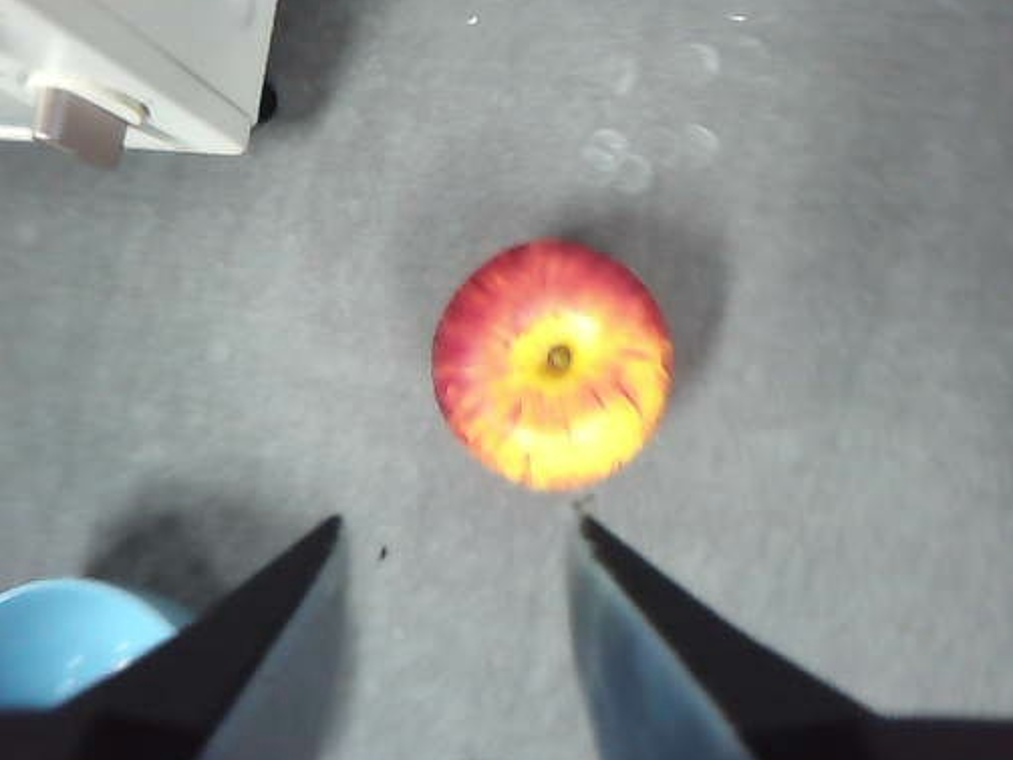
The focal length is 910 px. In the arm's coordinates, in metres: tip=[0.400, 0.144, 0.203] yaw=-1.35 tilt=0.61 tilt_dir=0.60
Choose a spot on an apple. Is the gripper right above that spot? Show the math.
Apple: pixel (554, 363)
Going straight down, the gripper lands at: (595, 539)
Gap right in the picture ≈ -0.004 m
Gap up in the picture ≈ 0.049 m
Picture right, in the arm's axes = (cos(yaw), sin(yaw)) = (cos(-1.35), sin(-1.35)) = (0.219, -0.976)
Picture up, in the arm's axes = (-sin(yaw), cos(yaw)) = (0.976, 0.219)
Move = gap right × picture right + gap up × picture up = -0.004 × (0.219, -0.976) + 0.049 × (0.976, 0.219) = (0.047, 0.015) m
New position = tip + move = (0.400, 0.144) + (0.047, 0.015) = (0.447, 0.159) m
Length of the move = √(0.047² + 0.015²) = 0.049 m
Lined up (within 0.02 m)? 0.049 ≥ 0.02, so no
